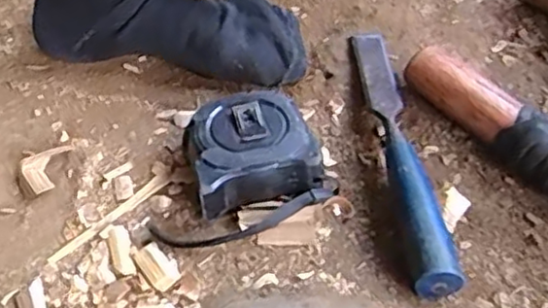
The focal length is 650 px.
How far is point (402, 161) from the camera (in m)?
0.422
